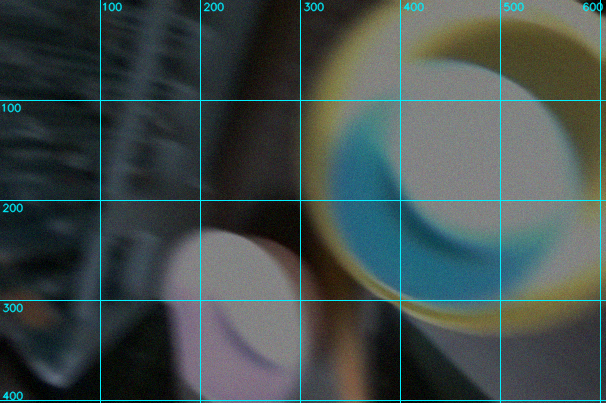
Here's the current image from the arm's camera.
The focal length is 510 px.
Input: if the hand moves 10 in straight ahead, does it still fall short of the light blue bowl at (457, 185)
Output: No.
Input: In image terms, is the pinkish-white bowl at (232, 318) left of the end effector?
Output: Yes.
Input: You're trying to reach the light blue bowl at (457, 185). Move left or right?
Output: I'm going with right.
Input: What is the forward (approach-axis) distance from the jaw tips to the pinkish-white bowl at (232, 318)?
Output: That'd be 9.2 in.
